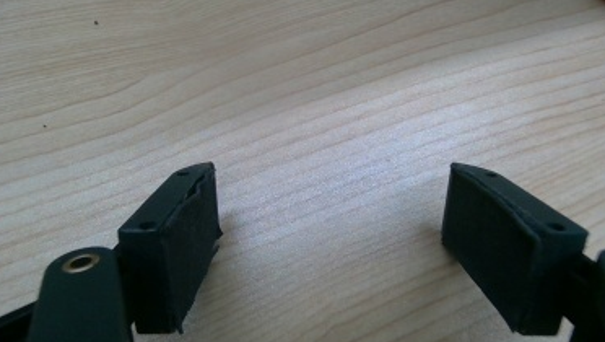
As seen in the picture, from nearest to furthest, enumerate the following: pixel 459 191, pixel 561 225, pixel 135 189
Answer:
pixel 561 225 → pixel 459 191 → pixel 135 189

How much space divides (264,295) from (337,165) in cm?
4.7

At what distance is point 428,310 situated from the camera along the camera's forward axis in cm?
9.7

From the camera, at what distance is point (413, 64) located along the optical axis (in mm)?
141

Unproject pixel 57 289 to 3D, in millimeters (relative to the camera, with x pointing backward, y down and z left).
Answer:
(-55, 19, 39)

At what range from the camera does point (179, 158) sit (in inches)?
4.71

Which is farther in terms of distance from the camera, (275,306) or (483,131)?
(483,131)

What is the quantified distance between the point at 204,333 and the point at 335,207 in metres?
0.052

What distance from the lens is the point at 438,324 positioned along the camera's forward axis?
0.096 meters

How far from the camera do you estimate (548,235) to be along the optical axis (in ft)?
0.204

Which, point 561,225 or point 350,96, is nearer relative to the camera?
point 561,225

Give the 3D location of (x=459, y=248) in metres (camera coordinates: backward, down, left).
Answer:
(-0.087, 0.019, -0.038)

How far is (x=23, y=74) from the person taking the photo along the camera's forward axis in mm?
137

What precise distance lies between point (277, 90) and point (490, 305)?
0.098 m

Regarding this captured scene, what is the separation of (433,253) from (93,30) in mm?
161

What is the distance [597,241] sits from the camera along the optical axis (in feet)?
0.350

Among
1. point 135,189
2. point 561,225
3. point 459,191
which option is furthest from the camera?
point 135,189

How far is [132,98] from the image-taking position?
0.433 ft

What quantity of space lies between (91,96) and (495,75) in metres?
0.156

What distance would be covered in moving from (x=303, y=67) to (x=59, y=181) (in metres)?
0.096

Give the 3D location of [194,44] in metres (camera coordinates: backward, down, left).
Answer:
(-0.146, -0.053, 0.045)

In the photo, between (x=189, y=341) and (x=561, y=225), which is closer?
(x=561, y=225)

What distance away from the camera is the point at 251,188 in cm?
11.5
